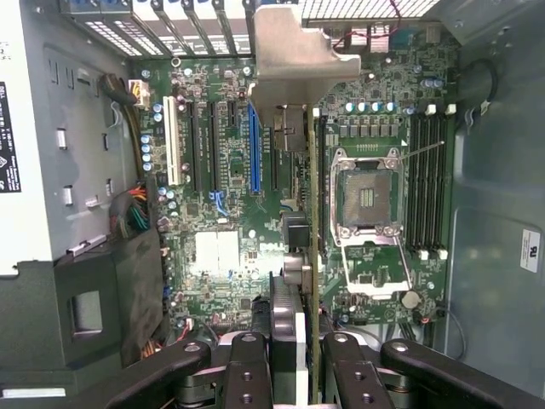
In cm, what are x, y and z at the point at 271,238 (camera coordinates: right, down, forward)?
(-0.1, 3.1, 35.6)

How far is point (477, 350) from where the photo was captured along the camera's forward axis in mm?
313

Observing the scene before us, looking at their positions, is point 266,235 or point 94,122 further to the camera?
point 266,235

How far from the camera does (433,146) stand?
0.340m

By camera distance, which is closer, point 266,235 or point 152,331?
point 152,331

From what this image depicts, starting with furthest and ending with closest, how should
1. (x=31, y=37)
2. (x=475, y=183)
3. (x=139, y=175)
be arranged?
(x=139, y=175) > (x=475, y=183) > (x=31, y=37)

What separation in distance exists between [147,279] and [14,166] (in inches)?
5.57

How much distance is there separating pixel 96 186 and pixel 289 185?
0.585 ft

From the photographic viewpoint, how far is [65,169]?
225 millimetres

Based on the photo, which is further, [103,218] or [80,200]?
[103,218]

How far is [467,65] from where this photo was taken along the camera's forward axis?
314 mm

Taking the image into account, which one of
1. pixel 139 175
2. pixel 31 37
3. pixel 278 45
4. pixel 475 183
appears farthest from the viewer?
pixel 139 175

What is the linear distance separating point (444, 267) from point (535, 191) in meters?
0.148

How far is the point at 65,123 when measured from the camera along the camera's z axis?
22.6cm

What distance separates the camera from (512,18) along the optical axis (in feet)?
0.751

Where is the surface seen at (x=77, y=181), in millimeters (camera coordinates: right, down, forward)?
(-140, -19, 240)

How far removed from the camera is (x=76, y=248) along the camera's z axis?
0.764ft

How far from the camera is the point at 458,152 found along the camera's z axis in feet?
1.119

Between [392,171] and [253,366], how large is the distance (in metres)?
0.301

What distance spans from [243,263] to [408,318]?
19.5 cm

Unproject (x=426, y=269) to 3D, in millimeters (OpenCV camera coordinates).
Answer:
(169, 67, 364)

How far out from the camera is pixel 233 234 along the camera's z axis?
0.353 metres

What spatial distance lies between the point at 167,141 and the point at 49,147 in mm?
126
